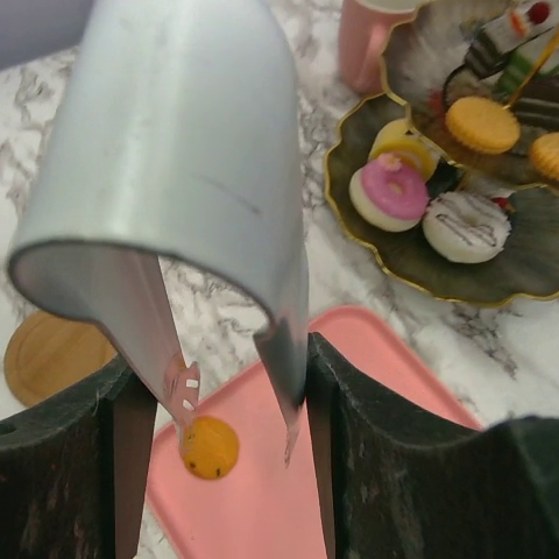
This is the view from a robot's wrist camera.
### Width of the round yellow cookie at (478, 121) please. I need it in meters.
0.048 m.

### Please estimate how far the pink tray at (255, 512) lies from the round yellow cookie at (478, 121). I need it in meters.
0.304 m.

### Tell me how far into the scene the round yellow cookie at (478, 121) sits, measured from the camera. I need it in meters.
0.301 m.

